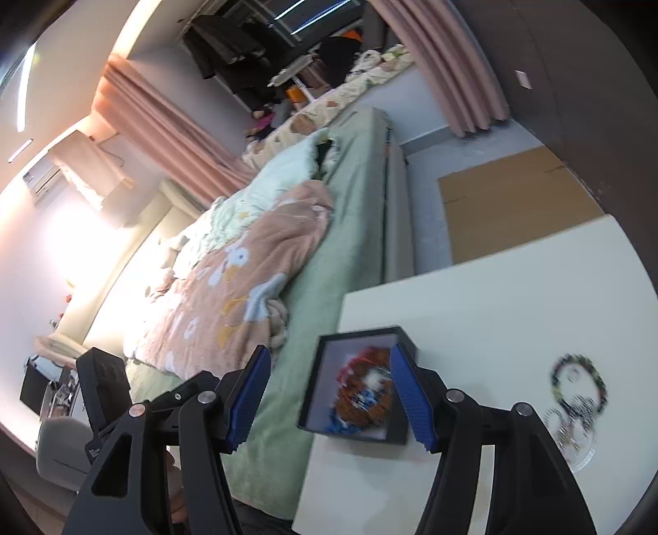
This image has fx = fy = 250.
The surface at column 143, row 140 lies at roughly 64 in from the camera.
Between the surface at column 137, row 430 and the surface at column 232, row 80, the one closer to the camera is the surface at column 137, row 430.
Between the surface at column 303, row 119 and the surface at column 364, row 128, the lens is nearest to the surface at column 364, row 128.
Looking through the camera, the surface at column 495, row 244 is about 31 in away.
